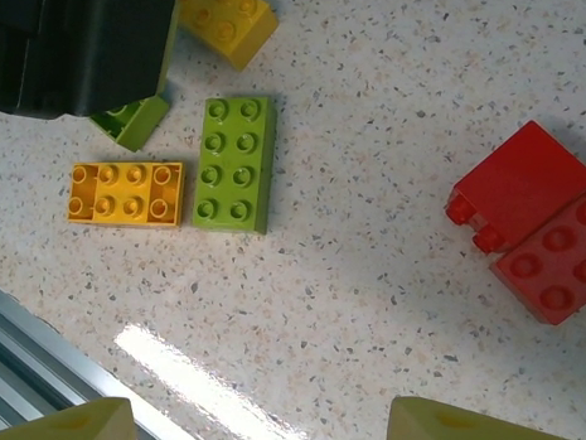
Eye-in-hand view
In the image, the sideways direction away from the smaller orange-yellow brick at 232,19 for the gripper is right.
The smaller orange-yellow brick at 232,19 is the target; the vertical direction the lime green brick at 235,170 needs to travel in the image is up.
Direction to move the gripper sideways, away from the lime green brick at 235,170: right.
